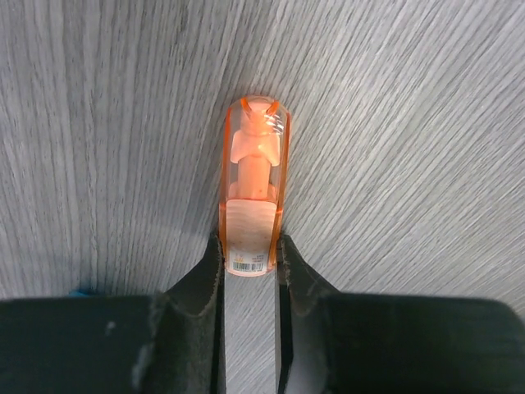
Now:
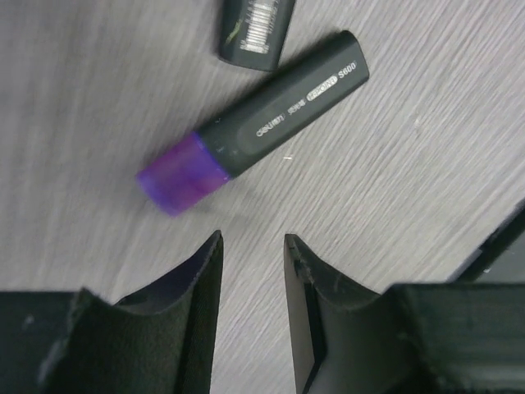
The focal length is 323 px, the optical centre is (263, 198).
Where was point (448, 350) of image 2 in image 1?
on the gripper
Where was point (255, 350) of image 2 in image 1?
[498, 175]
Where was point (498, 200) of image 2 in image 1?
out of view
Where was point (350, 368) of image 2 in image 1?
on the gripper
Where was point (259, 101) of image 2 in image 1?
out of view
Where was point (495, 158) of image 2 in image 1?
out of view
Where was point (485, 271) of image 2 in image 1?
out of view
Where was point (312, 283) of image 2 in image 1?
on the gripper
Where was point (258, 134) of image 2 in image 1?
out of view
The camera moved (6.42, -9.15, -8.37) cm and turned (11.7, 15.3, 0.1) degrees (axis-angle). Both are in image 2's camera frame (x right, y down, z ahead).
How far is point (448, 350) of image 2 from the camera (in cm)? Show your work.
Match in image 1: it moves with the camera, so can't triangulate
Depth ≈ 3.1 cm
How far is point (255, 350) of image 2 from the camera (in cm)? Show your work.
Match in image 1: (498, 175)
Lens distortion: small
Without the rotation = (498, 175) rotated by (-11.7, -15.3, -0.1) degrees = (386, 240)
Parallax in x = 386 - 255 = 131 px
Pixels from centre = 386 - 263 = 123 px
Depth = (focal length * move right - pixels from centre * move ahead) / parallax = (323 * 6.42 - 123 * (-8.37)) / 131 = (2073.66 - (-1029.51)) / 131 = 3103.17 / 131 = 23.7 cm
